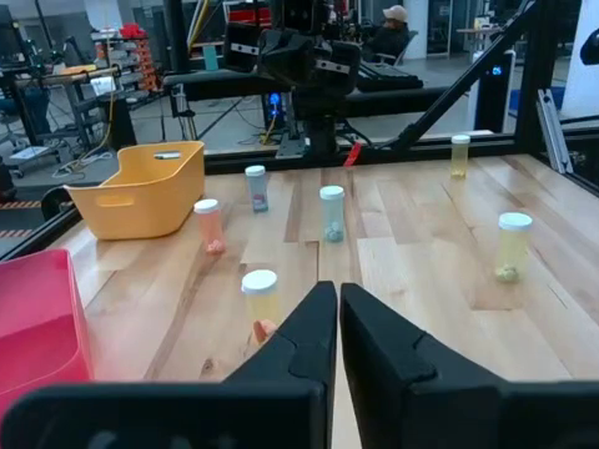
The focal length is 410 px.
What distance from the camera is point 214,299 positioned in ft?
1.246

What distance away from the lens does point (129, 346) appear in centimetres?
33.4

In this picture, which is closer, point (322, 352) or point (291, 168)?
point (322, 352)

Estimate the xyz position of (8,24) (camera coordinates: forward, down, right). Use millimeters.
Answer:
(3331, -1655, -2406)

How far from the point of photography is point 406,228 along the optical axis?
457 millimetres

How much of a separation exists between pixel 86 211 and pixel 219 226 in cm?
17.6

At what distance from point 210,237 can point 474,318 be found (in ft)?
0.913

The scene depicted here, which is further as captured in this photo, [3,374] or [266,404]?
[3,374]

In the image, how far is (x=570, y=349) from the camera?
289 millimetres

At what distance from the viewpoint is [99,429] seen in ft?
0.117

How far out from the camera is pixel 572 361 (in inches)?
11.01

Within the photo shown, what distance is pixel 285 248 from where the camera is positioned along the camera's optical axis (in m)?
0.445

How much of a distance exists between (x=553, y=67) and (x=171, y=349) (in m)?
0.684

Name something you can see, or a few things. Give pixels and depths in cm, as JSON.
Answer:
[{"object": "yellowish bottle", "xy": [258, 293], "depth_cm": 31.0}]

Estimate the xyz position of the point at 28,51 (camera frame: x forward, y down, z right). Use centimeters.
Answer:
(342.2, -146.8, -230.4)

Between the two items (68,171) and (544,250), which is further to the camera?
(68,171)

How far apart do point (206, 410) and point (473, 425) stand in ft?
0.085

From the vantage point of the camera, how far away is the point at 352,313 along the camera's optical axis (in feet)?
0.285
